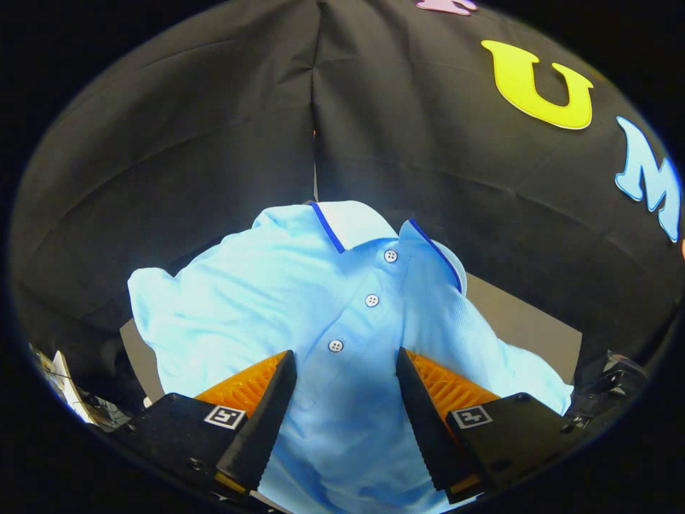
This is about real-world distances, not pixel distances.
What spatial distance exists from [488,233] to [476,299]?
0.550m

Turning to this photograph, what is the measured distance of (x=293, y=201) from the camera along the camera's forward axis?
27.78 inches

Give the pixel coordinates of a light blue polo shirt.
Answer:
(288, 300)

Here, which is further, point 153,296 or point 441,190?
point 441,190

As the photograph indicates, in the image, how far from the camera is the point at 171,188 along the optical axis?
1.487ft

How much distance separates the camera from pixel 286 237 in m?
0.198

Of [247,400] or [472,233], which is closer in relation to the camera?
[247,400]

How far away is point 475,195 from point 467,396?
645 mm

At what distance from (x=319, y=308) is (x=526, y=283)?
763 millimetres

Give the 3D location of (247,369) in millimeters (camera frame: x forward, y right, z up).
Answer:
(109, -54, -71)

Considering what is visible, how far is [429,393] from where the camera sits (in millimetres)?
85

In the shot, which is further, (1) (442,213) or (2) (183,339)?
(1) (442,213)

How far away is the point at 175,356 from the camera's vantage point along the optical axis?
0.413 ft

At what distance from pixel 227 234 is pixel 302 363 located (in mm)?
615

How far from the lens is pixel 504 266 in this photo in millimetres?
631

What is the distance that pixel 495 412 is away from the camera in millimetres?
52

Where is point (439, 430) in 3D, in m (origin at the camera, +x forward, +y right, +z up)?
(0.058, 0.036, -0.075)

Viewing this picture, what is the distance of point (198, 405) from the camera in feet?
0.195
